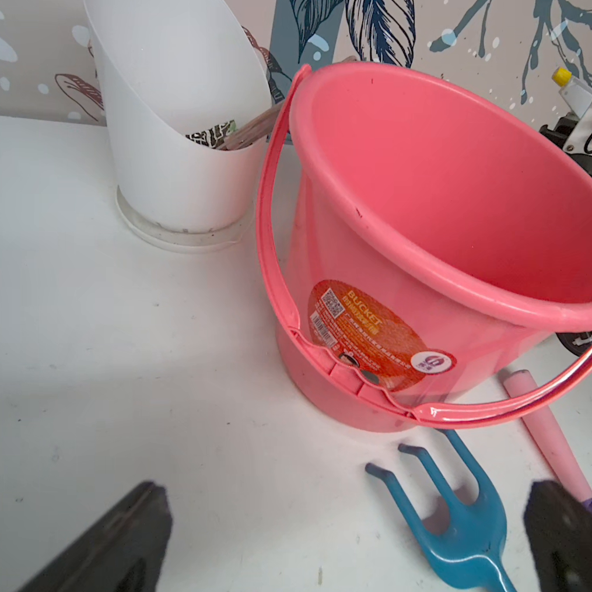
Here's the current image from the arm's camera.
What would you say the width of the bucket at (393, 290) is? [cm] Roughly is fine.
22cm
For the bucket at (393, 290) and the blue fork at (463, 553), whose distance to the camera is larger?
the blue fork
